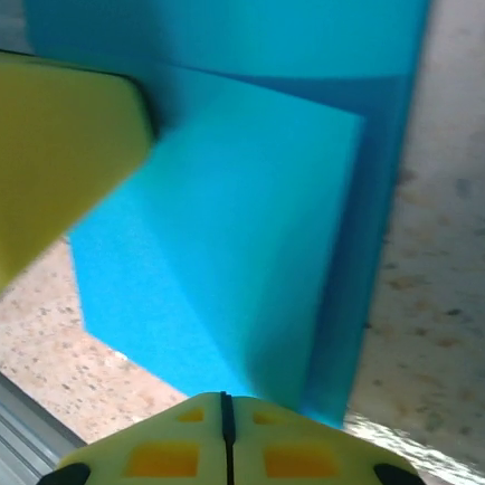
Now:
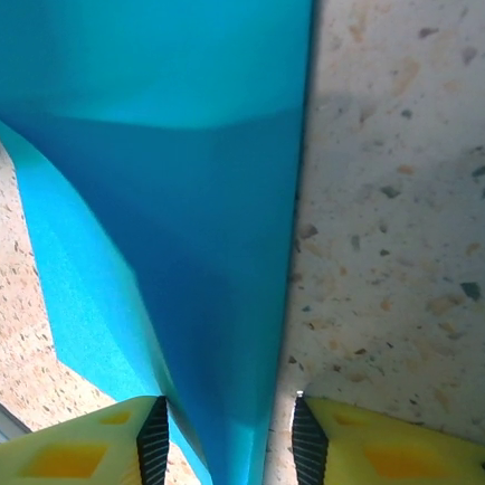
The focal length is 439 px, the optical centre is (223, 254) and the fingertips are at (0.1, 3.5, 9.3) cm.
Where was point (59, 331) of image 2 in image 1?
[89, 302]
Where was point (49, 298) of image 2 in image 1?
[82, 269]
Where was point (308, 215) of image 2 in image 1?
[407, 158]
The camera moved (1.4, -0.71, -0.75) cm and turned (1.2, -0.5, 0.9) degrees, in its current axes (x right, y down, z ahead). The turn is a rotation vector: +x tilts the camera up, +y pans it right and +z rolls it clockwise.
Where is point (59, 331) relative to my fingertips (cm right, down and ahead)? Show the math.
Match in image 1: (89, 302)
Lens distortion: small
Corrected for the turn = (89, 302) rotated by (-1.2, 0.5, -0.9) degrees = (94, 313)
Parallax in x = 94 - 59 = 35 px
Pixels from centre = 94 - 223 = -129 px
Depth = (focal length * move right - pixels from centre * move ahead) / parallax = (439 * 1.4 - (-129) * (-0.75)) / 35 = (614.6 - 96.75) / 35 = 517.85 / 35 = 14.8 cm
Right of the camera = (x - centre x) * depth / focal length = (59 - 223) * 14.8 / 439 = -5.5 cm
Down from the camera = (y - centre y) * depth / focal length = (331 - 254) * 14.8 / 439 = 2.6 cm
From the fingertips = (right, down, depth) - fingertips = (-5.5, 2.6, 14.8) - (0.1, 3.5, 9.3) = (-5.6, -0.9, 5.5) cm
Between the fingers? no
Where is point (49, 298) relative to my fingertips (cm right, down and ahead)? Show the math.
Match in image 1: (82, 269)
Lens distortion: small
Corrected for the turn = (82, 269) rotated by (-1.2, 0.5, -0.9) degrees = (86, 280)
Parallax in x = 86 - 49 = 37 px
Pixels from centre = 86 - 223 = -137 px
Depth = (focal length * move right - pixels from centre * move ahead) / parallax = (439 * 1.4 - (-137) * (-0.75)) / 37 = (614.6 - 102.75) / 37 = 511.85 / 37 = 13.8 cm
Right of the camera = (x - centre x) * depth / focal length = (49 - 223) * 13.8 / 439 = -5.5 cm
Down from the camera = (y - centre y) * depth / focal length = (298 - 254) * 13.8 / 439 = 1.4 cm
From the fingertips = (right, down, depth) - fingertips = (-5.5, 1.4, 13.8) - (0.1, 3.5, 9.3) = (-5.6, -2.1, 4.5) cm
Between the fingers? no
